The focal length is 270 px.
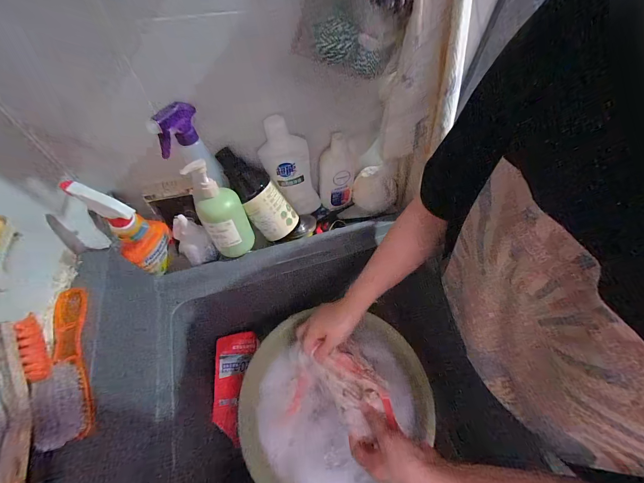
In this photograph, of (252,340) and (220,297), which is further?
(252,340)

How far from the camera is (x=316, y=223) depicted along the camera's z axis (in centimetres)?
61.5

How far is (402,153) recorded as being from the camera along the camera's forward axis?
0.50 metres

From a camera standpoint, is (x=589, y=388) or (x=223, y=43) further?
(x=223, y=43)

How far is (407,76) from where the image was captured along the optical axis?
393 millimetres

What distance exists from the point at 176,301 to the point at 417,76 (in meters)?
0.56

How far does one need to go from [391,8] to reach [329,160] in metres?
0.29

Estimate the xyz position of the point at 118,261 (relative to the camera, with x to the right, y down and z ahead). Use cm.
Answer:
(-34.8, 3.5, 46.1)

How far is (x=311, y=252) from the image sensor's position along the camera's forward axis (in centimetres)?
56.6

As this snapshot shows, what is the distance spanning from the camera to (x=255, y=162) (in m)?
0.53

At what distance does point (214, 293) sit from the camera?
1.752 feet

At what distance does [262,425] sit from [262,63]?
0.66 m

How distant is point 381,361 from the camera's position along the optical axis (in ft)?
1.82

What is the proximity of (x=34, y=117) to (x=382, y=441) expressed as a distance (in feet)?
2.24

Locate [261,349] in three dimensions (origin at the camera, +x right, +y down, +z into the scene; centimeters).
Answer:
(-12.6, 22.2, 55.7)

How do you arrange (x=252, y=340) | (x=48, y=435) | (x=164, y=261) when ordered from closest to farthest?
(x=48, y=435), (x=164, y=261), (x=252, y=340)

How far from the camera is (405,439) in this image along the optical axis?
1.202ft

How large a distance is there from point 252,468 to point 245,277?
0.32 metres

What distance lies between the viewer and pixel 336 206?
65.3 cm

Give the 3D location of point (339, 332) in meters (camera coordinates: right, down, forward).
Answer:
(0.031, 0.162, 0.480)

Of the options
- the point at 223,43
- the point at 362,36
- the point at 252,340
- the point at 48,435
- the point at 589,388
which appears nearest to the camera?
the point at 589,388

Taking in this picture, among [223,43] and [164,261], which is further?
[164,261]
